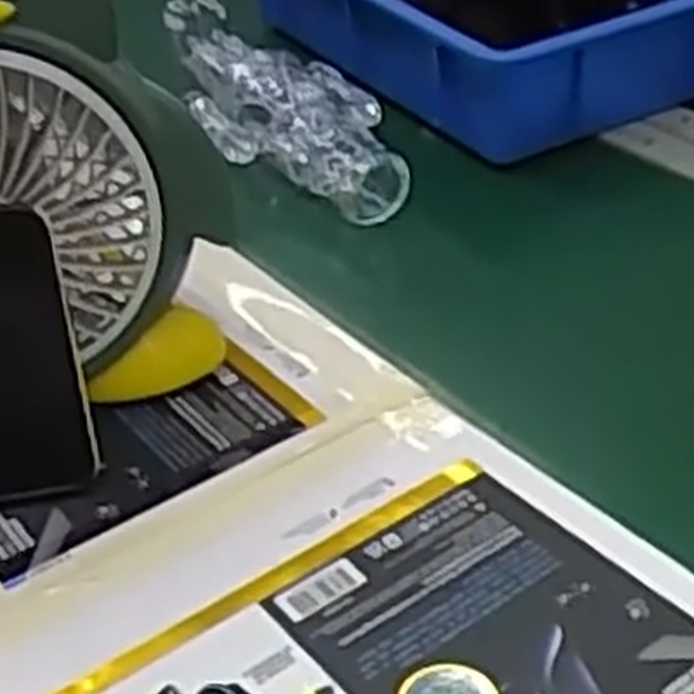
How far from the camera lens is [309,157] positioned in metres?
0.911

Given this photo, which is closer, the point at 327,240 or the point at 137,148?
the point at 137,148

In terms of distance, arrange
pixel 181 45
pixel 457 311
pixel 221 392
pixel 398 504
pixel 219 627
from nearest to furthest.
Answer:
pixel 219 627 → pixel 398 504 → pixel 221 392 → pixel 457 311 → pixel 181 45

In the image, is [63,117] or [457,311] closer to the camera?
[63,117]

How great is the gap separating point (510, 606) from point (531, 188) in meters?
0.416

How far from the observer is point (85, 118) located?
0.640 m

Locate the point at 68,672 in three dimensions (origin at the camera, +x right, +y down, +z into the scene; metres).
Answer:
(-0.126, 0.148, 0.560)

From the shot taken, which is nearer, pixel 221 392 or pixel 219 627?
pixel 219 627

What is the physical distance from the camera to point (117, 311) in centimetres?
69.6

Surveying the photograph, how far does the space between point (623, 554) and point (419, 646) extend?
111 millimetres

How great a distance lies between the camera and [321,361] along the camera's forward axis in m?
0.748

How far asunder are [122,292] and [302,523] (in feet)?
0.563

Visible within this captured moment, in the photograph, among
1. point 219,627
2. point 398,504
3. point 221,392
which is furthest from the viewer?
point 221,392

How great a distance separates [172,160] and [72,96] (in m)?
0.066

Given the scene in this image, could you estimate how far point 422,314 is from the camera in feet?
2.915

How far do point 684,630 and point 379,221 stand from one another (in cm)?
43.2

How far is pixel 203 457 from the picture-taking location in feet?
2.221

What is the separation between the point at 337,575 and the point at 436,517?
0.061 meters

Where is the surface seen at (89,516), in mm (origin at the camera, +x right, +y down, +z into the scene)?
(-134, 88, 646)

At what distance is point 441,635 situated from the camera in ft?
1.836

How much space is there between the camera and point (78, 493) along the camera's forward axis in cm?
65.4

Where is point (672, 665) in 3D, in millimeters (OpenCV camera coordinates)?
(140, 137, 532)

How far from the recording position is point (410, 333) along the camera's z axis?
2.905ft
